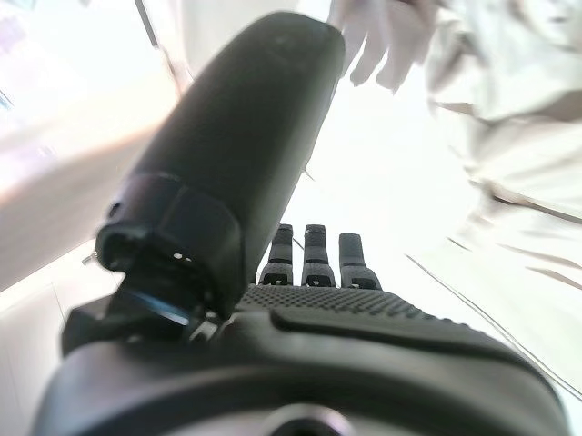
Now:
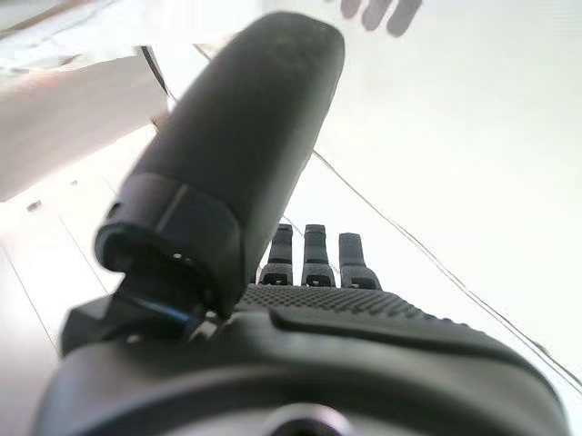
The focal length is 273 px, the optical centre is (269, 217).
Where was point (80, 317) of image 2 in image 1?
on the gripper
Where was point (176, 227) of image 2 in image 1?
on the gripper
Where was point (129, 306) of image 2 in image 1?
on the gripper
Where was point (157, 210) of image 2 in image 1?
on the gripper
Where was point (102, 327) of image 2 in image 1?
on the gripper
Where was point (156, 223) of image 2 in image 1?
on the gripper
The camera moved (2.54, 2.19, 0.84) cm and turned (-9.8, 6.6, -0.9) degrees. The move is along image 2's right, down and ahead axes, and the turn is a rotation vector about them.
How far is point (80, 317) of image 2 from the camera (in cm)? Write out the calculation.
In image 1: it moves with the camera, so can't triangulate
Estimated depth ≈ 5.1 cm
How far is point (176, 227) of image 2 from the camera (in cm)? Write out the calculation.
In image 1: it moves with the camera, so can't triangulate
Estimated depth ≈ 4.9 cm
